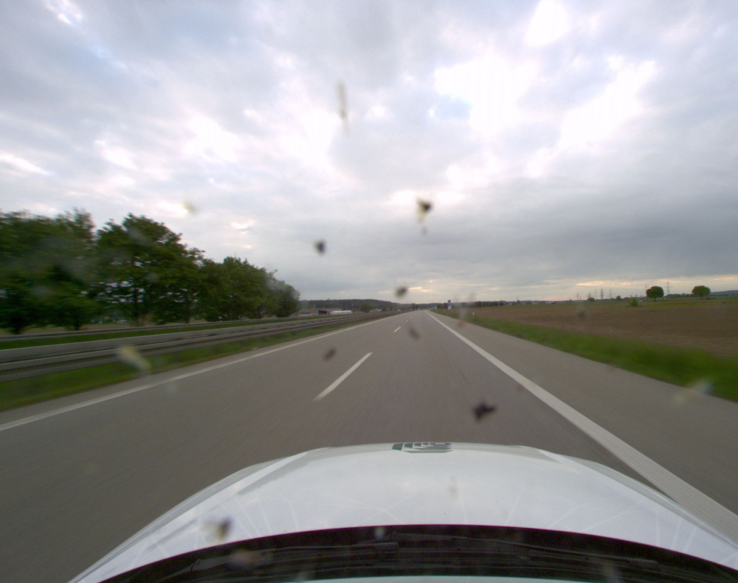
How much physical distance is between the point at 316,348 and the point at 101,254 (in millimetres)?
31344

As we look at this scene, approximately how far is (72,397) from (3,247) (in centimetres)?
2717

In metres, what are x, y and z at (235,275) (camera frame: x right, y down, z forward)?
(-18.23, -2.14, 53.98)

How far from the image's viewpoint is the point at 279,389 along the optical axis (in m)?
7.42

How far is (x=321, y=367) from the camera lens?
32.7 feet

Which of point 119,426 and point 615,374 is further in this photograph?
point 615,374

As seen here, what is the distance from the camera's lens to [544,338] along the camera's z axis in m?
14.9

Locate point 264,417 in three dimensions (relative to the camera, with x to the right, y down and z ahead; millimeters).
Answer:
(-1475, 1823, 5422)

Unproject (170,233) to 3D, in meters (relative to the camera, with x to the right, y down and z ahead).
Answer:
(-20.88, -6.12, 42.38)

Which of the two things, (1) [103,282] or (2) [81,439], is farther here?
(1) [103,282]

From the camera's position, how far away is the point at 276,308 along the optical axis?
71.1 m

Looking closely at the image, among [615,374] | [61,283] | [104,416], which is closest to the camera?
[104,416]

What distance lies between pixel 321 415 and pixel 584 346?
973 centimetres

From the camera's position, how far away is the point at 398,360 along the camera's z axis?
1081 centimetres

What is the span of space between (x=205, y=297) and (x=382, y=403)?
155 feet

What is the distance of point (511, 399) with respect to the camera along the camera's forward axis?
5.67 metres

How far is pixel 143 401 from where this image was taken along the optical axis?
6.89m

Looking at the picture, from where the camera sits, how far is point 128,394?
7.61 meters

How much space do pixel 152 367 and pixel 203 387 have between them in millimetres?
3346

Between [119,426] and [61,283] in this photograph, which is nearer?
[119,426]

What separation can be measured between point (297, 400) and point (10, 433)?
361 centimetres

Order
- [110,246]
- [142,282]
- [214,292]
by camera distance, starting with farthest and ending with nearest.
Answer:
[214,292] → [142,282] → [110,246]

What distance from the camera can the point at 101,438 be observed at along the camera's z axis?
492 cm
